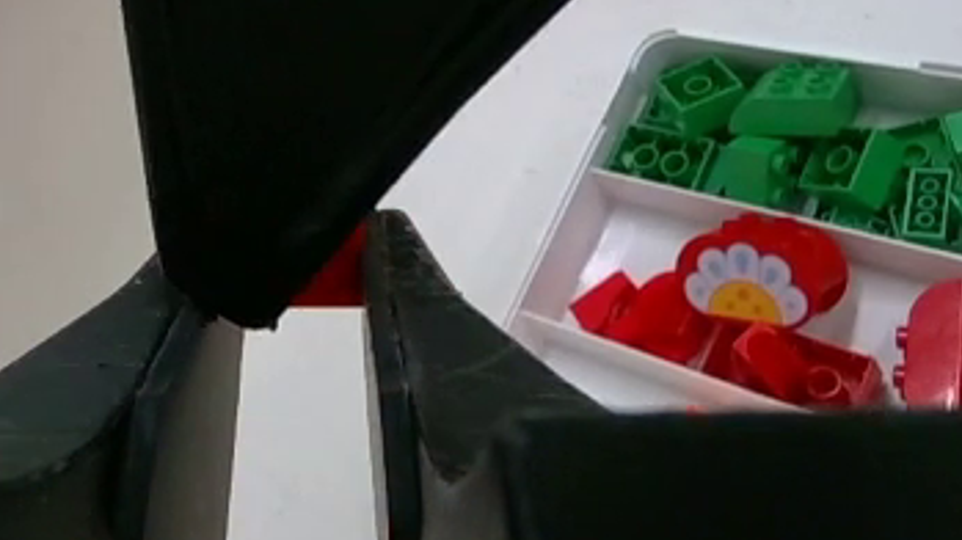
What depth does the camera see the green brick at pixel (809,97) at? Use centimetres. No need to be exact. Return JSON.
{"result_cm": 47}
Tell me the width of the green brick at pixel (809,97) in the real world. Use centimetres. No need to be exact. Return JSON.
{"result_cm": 5}
